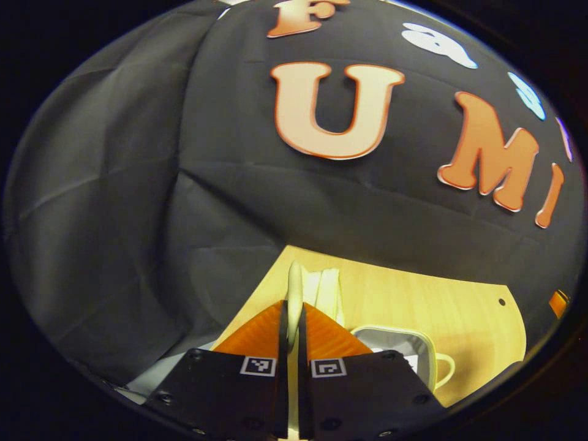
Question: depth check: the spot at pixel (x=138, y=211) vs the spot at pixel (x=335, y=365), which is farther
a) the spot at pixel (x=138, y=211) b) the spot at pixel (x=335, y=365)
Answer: a)

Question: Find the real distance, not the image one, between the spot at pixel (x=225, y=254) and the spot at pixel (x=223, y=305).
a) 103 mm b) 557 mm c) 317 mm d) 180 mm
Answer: c)

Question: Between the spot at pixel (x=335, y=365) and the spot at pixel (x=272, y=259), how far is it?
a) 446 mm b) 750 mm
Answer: b)

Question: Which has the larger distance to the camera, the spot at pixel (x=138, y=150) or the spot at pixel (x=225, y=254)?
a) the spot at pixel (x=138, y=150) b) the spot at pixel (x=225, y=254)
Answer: b)

